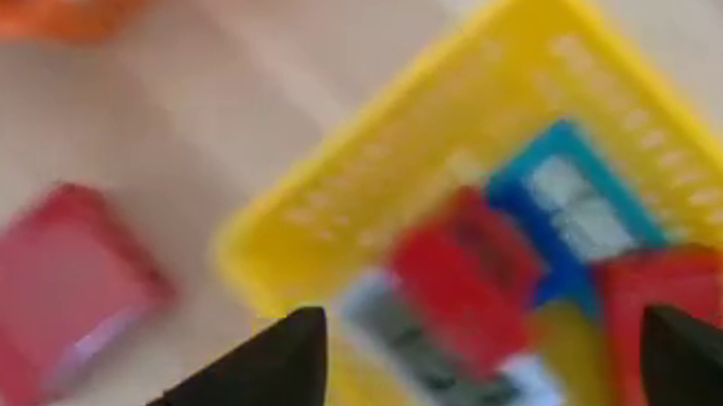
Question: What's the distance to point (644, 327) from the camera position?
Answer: 0.102 m

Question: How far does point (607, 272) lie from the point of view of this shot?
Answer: 0.199 m

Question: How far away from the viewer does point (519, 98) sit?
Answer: 0.222 m

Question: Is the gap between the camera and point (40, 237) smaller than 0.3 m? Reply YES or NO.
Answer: YES

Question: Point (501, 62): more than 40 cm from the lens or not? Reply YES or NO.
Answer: NO

